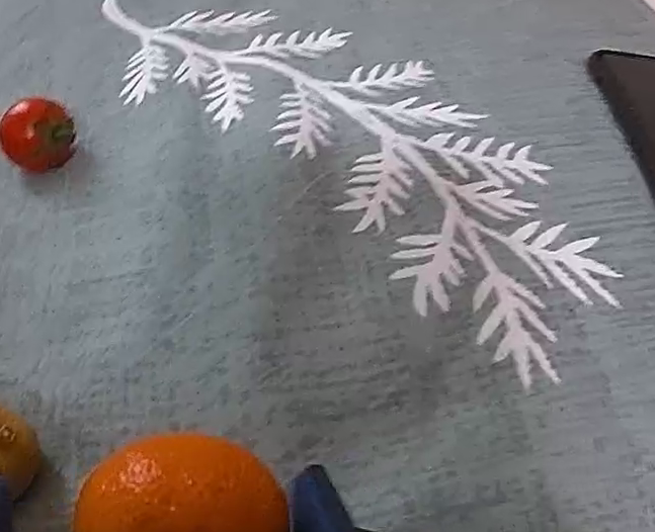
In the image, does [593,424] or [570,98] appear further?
[570,98]

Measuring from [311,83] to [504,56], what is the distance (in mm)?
85

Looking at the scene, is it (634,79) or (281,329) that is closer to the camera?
(281,329)

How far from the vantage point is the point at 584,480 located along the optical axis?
0.129m

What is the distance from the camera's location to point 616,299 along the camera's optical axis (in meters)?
0.164

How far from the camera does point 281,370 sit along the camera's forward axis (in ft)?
0.491

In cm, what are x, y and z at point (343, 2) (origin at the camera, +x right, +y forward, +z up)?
(1.3, 27.8, 12.4)

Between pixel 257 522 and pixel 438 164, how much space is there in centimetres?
13.3

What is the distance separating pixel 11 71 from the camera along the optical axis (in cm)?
25.7

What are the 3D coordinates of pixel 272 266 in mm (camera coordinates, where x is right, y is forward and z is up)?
(-15, 171, 0)

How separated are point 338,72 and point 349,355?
12.8 centimetres

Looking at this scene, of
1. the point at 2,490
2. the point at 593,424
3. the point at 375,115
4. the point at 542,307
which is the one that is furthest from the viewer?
the point at 375,115

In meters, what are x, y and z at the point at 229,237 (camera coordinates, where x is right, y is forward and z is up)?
(-0.028, 0.179, 0.008)

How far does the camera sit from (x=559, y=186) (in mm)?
193

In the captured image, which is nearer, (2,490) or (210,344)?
(2,490)

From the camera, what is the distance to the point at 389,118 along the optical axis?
8.51 inches

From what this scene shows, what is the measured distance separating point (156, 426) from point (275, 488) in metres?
0.044

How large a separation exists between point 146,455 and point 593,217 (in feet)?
0.495

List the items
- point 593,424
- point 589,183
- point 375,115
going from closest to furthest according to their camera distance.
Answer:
point 593,424 < point 589,183 < point 375,115

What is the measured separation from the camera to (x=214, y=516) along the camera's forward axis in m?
0.096

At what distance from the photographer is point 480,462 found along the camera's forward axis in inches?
5.25

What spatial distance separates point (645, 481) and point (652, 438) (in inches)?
0.47

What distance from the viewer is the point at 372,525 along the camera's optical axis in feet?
0.408
